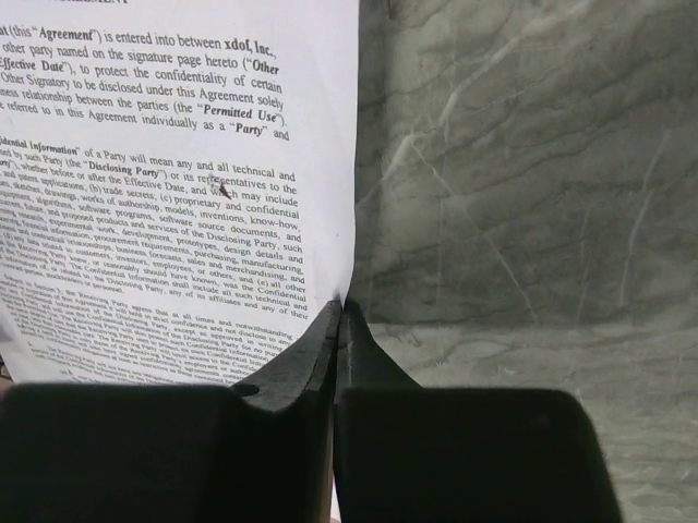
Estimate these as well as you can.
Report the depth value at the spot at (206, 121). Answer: Maybe 4.7 inches.
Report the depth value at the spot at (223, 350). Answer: Maybe 6.9 inches.
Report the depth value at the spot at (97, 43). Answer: Maybe 4.5 inches.
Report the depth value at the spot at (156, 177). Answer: Maybe 5.3 inches.
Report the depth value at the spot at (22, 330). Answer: Maybe 8.2 inches.
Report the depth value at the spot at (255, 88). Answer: Maybe 4.4 inches.
